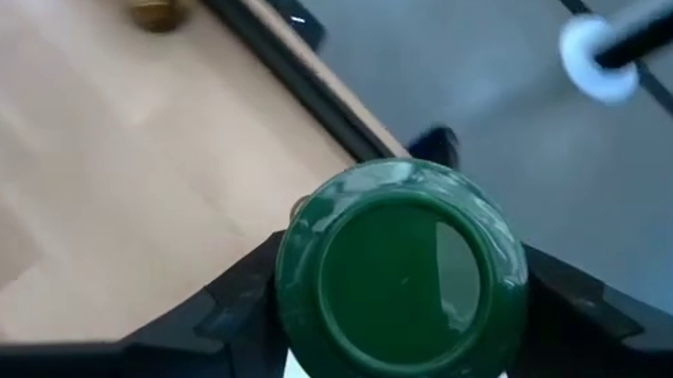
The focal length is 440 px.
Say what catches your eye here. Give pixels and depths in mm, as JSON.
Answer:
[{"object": "green-lidded jar", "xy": [401, 287], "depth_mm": 76}]

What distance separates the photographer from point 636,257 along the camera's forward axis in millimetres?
1380

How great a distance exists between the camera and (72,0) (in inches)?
12.51

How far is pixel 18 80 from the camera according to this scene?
302 mm

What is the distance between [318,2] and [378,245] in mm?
1347

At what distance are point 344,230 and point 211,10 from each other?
12.38 inches

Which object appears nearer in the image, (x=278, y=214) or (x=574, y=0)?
(x=278, y=214)

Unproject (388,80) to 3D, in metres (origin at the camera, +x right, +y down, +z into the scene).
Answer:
(0.154, -0.322, 1.297)

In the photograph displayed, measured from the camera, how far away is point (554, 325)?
0.239 feet

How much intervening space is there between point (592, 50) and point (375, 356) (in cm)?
166.3

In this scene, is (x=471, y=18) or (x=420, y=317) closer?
(x=420, y=317)

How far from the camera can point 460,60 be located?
4.452ft

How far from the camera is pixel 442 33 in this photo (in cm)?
136.0

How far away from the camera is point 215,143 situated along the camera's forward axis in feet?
1.055

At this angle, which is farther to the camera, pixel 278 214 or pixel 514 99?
pixel 514 99

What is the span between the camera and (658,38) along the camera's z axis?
4.178ft

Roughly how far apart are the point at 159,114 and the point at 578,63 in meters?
1.486

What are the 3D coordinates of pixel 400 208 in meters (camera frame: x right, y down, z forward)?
(0.011, 0.003, 0.077)
